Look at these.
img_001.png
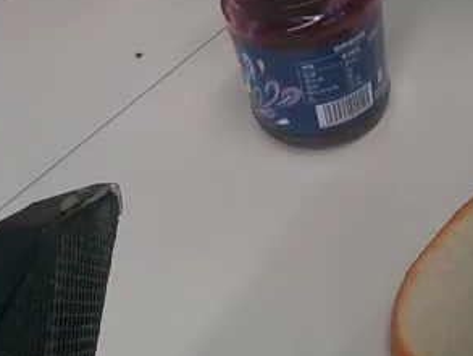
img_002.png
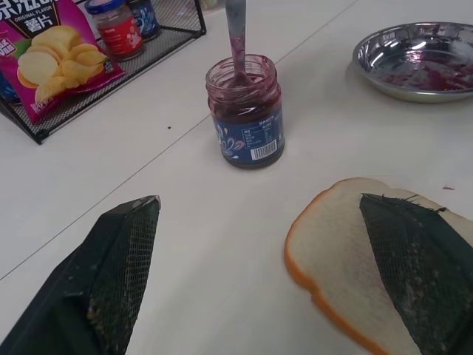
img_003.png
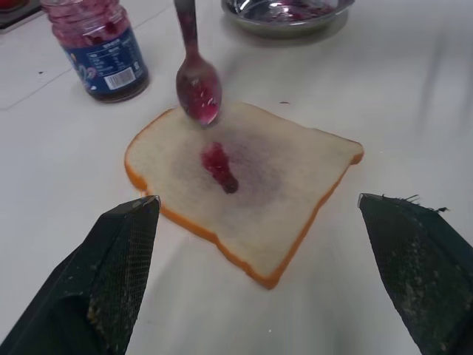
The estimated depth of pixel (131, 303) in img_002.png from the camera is 0.075 m.
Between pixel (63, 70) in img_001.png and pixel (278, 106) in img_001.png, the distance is 0.144 m.
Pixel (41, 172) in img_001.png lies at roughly 0.290 m from the camera.
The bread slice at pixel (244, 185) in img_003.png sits 0.183 m from the camera.
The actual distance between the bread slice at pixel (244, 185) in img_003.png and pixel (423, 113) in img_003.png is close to 0.148 m.
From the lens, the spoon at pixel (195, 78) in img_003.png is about 0.178 m away.
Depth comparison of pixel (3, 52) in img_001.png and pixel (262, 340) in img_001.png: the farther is pixel (3, 52) in img_001.png.
